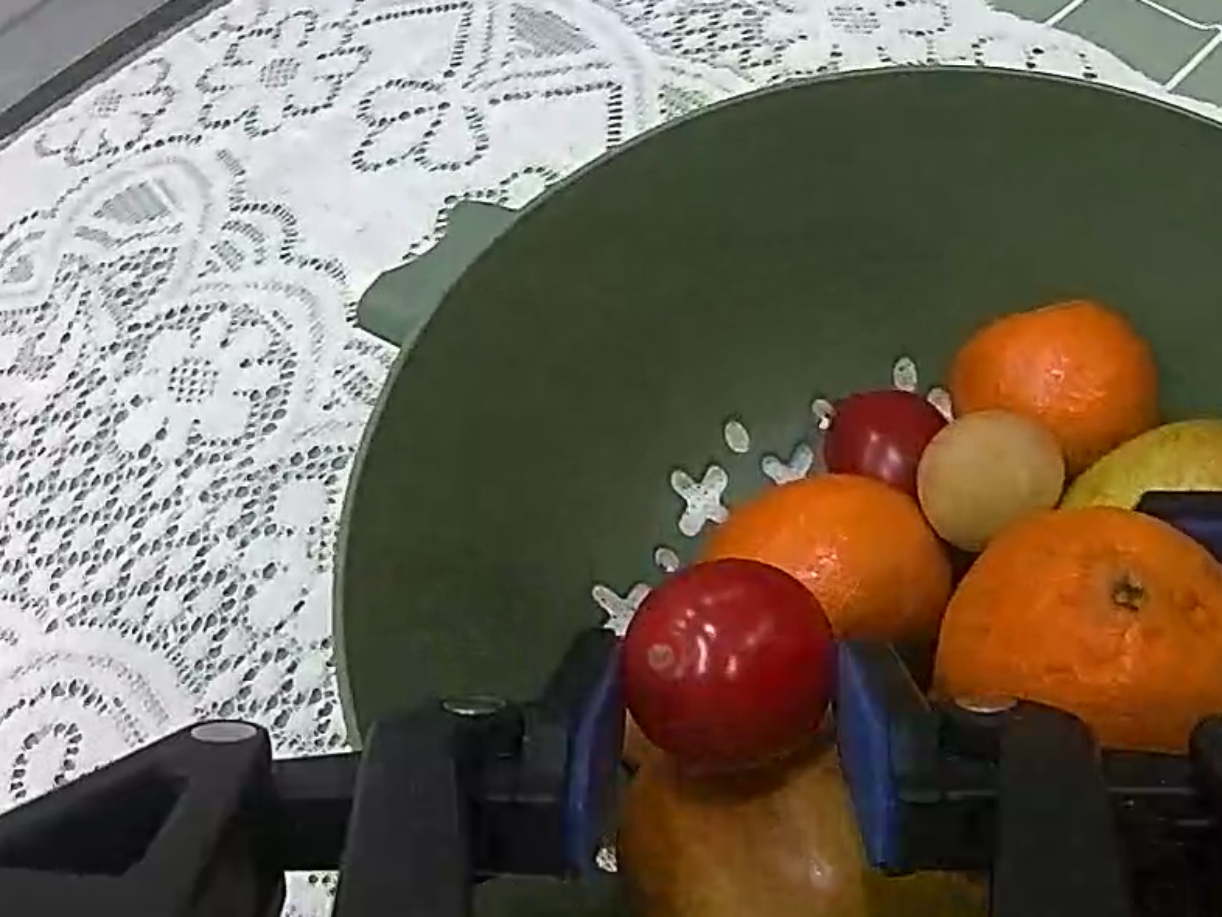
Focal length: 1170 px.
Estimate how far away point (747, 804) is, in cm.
16.2
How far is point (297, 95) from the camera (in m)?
0.365
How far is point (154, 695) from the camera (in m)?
0.236
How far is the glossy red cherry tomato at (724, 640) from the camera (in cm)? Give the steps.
True size ~ 2.8 cm
Opposite edges: (713, 563), (745, 771)
Apparent size = sqrt((745 - 713)**2 + (771 - 563)**2) = 210 px
Depth = focal length * true size / apparent size = 1170 * 2.8 / 210 = 15.6 cm
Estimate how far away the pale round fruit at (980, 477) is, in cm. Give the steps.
True size ~ 2.7 cm
Opposite edges: (924, 512), (1050, 435)
Apparent size = sqrt((1050 - 924)**2 + (512 - 435)**2) = 148 px
Depth = focal length * true size / apparent size = 1170 * 2.7 / 148 = 21.3 cm
